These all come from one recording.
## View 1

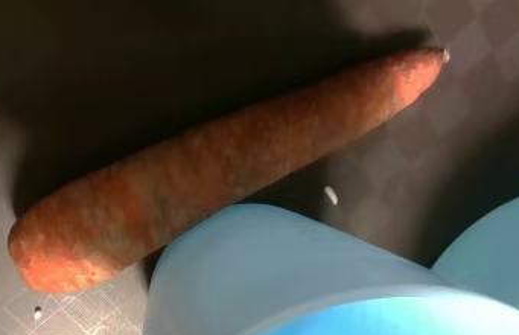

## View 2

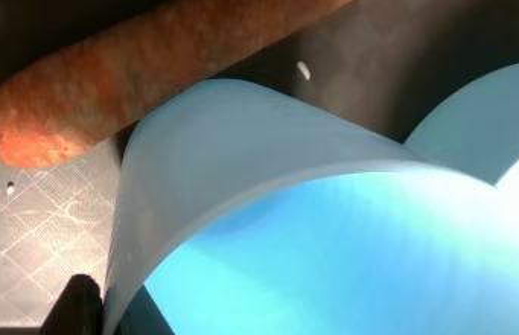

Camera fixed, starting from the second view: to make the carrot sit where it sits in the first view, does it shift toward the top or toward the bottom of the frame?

toward the bottom

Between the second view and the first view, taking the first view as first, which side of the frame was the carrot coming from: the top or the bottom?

the bottom

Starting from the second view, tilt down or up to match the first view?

up

